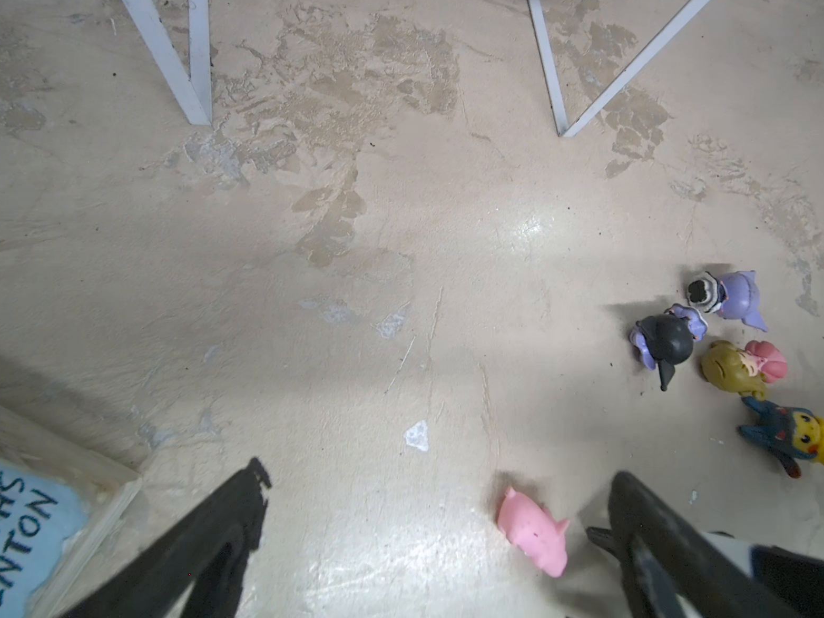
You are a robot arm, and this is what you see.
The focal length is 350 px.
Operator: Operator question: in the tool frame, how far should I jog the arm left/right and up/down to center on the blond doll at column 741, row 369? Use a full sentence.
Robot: In gripper coordinates, pointing the fingers straight at the blond doll at column 741, row 369 calls for a shift of 9.4 inches to the right and 3.3 inches down.
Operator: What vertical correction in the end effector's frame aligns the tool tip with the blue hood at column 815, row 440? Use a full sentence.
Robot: For the arm to point straight at the blue hood at column 815, row 440, its up/down shift in the tool frame is 5.2 inches down.
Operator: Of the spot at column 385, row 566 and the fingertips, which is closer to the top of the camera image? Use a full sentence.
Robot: The fingertips are nearer the top of the camera image than the spot at column 385, row 566.
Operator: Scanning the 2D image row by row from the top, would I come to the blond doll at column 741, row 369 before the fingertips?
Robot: Yes.
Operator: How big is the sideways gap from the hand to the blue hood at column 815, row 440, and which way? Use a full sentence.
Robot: The horizontal offset in the image from the tool tip to the blue hood at column 815, row 440 is 11.7 inches to the right.
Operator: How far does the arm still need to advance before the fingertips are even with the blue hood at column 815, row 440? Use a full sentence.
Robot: In the gripper's forward direction, the gap from the tips to the blue hood at column 815, row 440 measures 5.2 inches.
